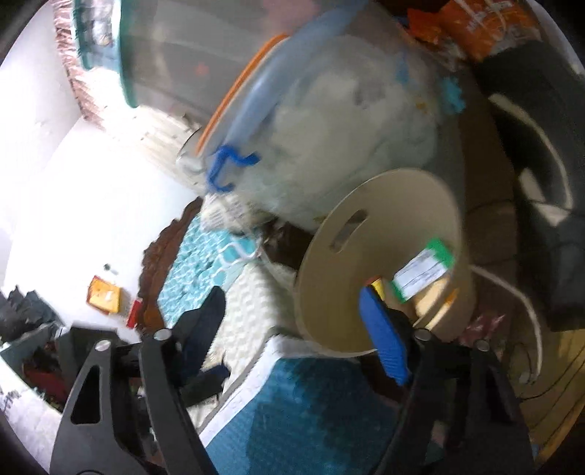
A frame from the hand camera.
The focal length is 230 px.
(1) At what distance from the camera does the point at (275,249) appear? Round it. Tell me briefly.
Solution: It's roughly 24 inches from the lens.
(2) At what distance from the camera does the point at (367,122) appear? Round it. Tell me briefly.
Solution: It's roughly 8 inches from the lens.
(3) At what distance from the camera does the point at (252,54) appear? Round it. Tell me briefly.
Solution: It's roughly 9 inches from the lens.
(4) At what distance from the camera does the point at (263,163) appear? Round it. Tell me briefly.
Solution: It's roughly 13 inches from the lens.
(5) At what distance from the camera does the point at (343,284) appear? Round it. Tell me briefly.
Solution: It's roughly 13 inches from the lens.
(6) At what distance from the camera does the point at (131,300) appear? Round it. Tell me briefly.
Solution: It's roughly 77 inches from the lens.
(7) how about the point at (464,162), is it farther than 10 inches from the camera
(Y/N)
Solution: Y
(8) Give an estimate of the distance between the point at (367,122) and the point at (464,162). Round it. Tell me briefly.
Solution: Around 12 inches, point to point.
